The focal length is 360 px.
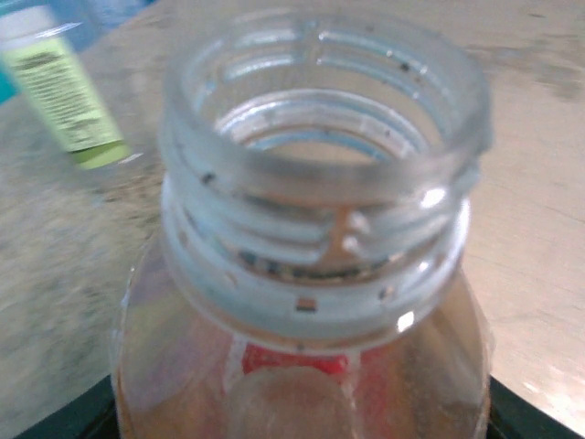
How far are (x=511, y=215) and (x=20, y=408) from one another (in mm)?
315

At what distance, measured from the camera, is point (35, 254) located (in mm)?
252

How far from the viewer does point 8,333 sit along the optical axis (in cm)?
21.7

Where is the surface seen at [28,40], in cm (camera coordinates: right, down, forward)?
(-14.4, -9.7, 19.2)

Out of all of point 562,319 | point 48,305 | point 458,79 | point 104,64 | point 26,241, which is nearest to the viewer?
point 562,319

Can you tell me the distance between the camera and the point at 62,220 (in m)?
0.27

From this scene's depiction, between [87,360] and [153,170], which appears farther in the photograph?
[153,170]

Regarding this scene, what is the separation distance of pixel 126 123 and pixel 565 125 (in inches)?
15.22

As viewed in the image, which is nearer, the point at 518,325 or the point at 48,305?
the point at 518,325

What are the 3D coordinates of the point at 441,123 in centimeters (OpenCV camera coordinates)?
(12.7, -8.3, 30.6)

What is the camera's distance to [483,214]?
0.792ft

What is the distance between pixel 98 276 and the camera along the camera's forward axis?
0.24 m

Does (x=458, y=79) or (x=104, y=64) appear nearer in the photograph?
(x=458, y=79)

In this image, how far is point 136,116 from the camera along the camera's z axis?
348 millimetres

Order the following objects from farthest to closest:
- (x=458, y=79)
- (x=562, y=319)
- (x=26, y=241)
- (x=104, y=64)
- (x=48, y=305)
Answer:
(x=104, y=64), (x=458, y=79), (x=26, y=241), (x=48, y=305), (x=562, y=319)

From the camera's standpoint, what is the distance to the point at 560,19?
15.50 inches

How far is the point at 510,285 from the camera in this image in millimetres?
208

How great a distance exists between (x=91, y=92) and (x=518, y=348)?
0.958ft

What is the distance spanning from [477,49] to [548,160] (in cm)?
16.9

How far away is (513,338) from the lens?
18.9 centimetres

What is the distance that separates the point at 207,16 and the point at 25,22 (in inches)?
13.36

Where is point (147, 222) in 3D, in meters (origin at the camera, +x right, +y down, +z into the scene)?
(-0.108, 0.002, 0.262)

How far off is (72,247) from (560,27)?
1.700 ft
